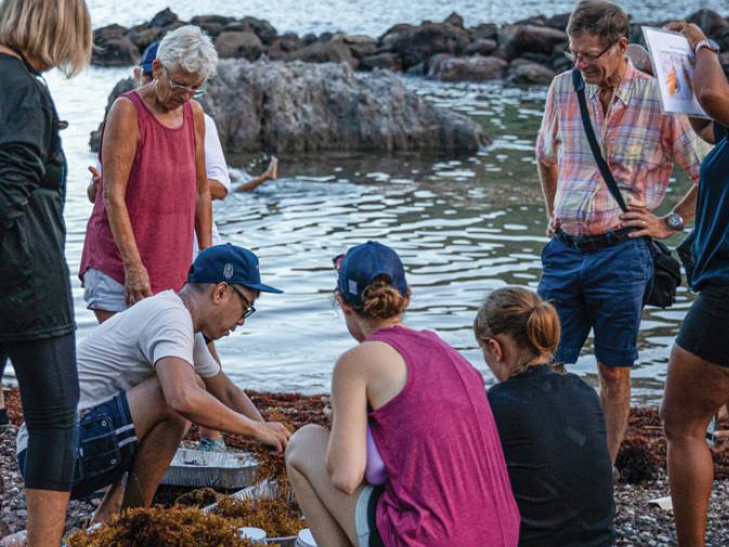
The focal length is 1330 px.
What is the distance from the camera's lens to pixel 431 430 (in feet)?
14.1

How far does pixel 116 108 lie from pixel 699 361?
9.64 feet

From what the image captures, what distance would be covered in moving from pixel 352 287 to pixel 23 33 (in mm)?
1367

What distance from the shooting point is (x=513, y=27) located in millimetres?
37059

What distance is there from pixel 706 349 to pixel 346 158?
15642 millimetres

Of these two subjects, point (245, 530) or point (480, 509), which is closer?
point (480, 509)

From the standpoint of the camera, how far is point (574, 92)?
20.3 feet

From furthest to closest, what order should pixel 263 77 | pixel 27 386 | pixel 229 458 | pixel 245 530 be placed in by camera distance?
pixel 263 77 → pixel 229 458 → pixel 245 530 → pixel 27 386

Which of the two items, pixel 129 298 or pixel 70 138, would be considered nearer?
pixel 129 298

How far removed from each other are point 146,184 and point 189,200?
274 mm

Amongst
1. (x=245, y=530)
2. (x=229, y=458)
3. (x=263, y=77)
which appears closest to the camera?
(x=245, y=530)

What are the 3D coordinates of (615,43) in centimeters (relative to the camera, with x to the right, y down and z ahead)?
(113, -103, 599)

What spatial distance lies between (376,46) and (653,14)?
34.7 meters

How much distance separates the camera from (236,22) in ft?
147

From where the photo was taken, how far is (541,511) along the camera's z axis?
15.3ft

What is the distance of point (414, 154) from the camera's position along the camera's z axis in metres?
20.7

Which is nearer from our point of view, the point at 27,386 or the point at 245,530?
the point at 27,386

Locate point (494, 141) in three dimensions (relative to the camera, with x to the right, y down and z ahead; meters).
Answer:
(2.17, -2.21, 22.27)

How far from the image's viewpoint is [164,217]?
252 inches

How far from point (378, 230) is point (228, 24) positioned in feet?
104

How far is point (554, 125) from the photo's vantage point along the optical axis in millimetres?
6373

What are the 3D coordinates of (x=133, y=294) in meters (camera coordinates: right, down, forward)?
(-1.09, 0.10, 6.24)

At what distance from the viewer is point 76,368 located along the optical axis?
15.0 feet
